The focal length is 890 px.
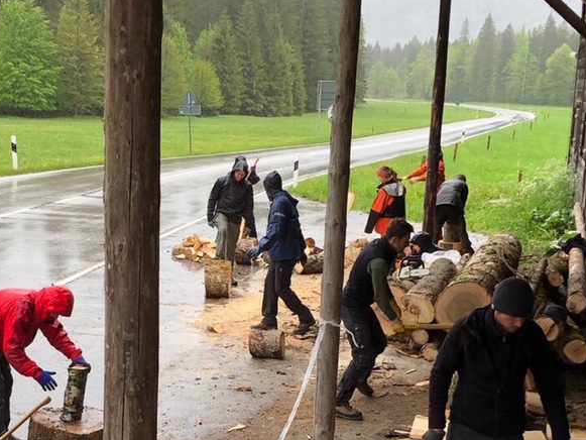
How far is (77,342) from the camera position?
10.5 meters

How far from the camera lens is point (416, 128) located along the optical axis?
75.4 m

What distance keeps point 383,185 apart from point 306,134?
150ft

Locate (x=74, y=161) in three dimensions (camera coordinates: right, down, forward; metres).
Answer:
(-8.45, -2.24, 34.08)

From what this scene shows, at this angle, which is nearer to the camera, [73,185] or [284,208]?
[284,208]

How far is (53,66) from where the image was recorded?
236ft

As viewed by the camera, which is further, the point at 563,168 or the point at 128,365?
the point at 563,168

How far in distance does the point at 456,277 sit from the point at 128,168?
332 inches

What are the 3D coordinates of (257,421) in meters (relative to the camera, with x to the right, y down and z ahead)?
(-0.34, 1.95, 8.57)

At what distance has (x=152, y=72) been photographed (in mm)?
3440

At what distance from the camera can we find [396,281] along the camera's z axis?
11.5m

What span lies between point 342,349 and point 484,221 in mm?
11723

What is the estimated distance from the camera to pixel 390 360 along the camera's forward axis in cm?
1086

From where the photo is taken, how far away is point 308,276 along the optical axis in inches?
602

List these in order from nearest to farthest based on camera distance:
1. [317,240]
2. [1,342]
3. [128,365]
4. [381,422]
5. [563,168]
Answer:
1. [128,365]
2. [1,342]
3. [381,422]
4. [317,240]
5. [563,168]

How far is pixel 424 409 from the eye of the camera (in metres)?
9.19

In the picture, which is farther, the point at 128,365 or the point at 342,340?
the point at 342,340

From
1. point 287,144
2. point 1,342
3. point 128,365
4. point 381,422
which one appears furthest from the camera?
point 287,144

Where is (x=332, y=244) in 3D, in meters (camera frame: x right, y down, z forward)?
(0.32, 0.21, 7.40)

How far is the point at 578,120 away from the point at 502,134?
42.2 meters

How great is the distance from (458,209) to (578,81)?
9.51m

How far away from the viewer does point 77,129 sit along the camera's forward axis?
2265 inches

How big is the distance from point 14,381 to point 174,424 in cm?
210
